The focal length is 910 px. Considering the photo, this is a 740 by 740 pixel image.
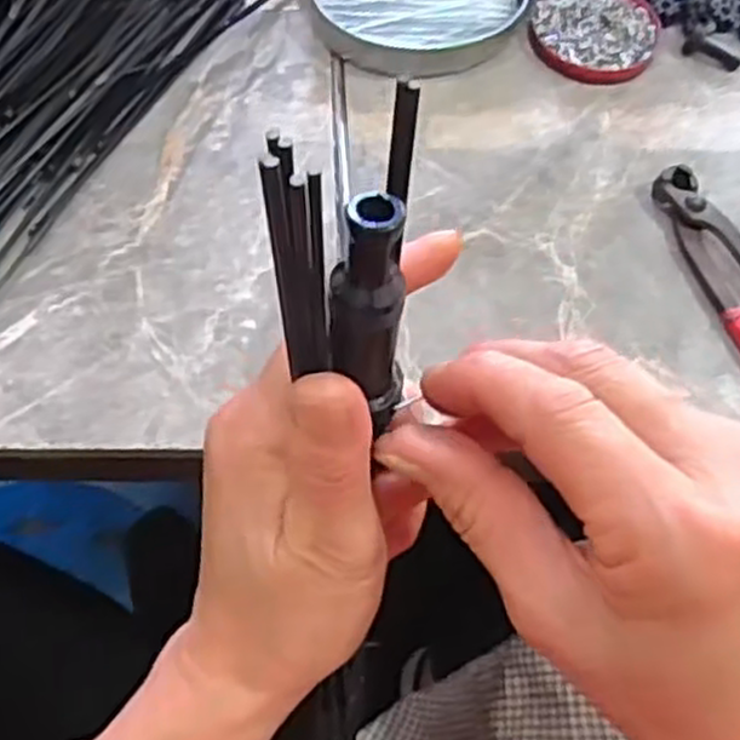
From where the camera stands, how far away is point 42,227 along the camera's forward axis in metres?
0.476

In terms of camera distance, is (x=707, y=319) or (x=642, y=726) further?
(x=707, y=319)

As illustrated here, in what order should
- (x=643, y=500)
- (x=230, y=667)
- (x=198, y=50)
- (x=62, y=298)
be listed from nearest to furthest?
1. (x=643, y=500)
2. (x=230, y=667)
3. (x=62, y=298)
4. (x=198, y=50)

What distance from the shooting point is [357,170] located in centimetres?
52.3

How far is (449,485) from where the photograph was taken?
9.11 inches

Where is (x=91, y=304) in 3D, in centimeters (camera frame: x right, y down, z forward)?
(-14.3, -3.4, 45.9)

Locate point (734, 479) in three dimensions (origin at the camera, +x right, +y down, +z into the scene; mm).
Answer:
(79, 23, 202)

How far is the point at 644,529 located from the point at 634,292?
1.073ft

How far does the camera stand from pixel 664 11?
58.7 cm

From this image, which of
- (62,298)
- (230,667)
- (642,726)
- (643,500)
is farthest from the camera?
(62,298)

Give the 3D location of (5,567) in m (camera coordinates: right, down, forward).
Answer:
(-0.264, 0.143, 0.652)

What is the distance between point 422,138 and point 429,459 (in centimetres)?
35.3

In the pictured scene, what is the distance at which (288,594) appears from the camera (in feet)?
0.809

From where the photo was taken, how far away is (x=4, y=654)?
25.03 inches

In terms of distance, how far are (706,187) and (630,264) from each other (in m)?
0.080

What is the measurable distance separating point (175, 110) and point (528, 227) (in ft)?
0.708

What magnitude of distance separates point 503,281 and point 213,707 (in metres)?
0.292

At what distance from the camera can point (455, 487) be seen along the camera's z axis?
231 millimetres

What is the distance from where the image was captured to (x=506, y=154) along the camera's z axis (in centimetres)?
53.6

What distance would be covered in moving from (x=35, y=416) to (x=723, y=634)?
0.333 metres

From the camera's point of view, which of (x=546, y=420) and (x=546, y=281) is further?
(x=546, y=281)

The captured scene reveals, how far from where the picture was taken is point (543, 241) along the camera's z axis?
50.5 cm
